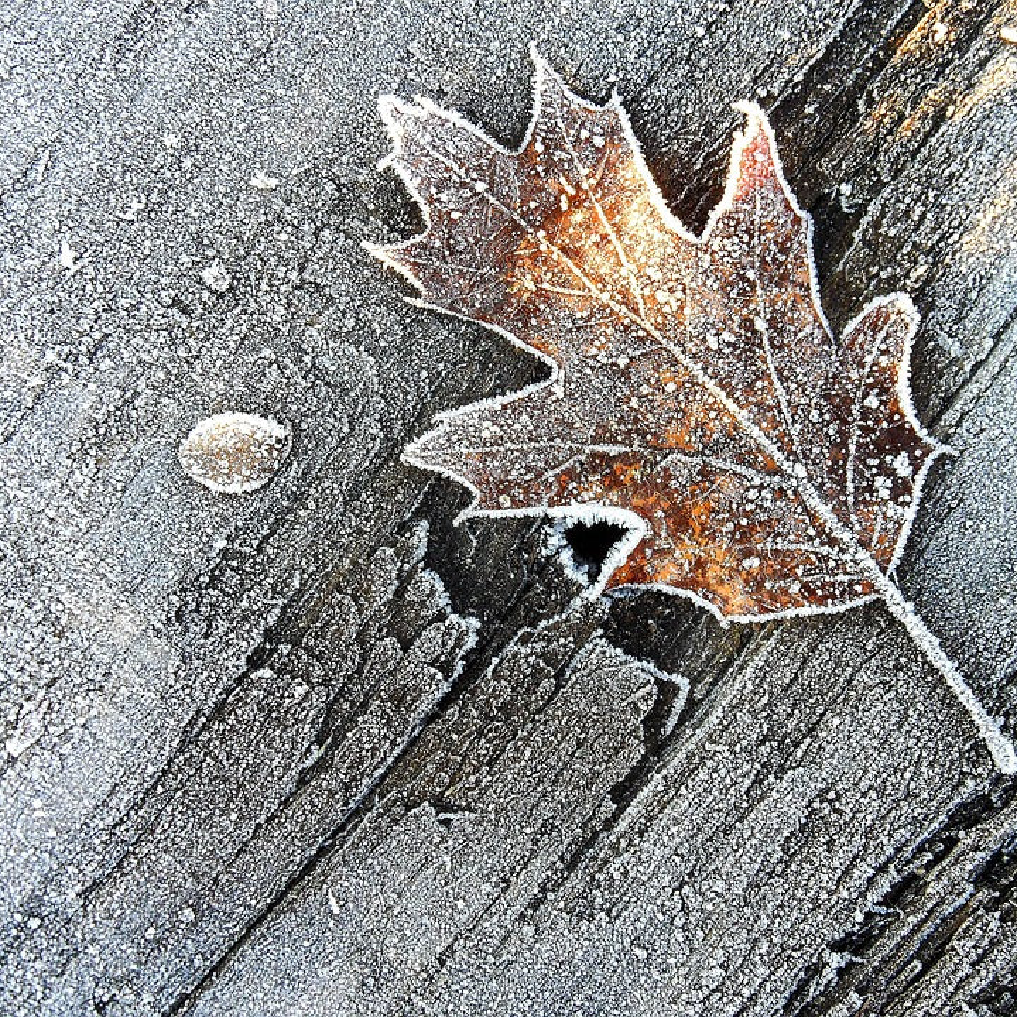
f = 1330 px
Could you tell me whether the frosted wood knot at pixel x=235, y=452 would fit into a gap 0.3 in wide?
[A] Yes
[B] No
B
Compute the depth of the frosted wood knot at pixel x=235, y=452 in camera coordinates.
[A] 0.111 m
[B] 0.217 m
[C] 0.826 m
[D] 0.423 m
B
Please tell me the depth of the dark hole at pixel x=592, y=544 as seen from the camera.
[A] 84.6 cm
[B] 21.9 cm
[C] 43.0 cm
B
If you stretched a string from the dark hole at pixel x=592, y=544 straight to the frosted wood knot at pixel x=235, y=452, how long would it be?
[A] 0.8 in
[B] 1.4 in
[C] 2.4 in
C
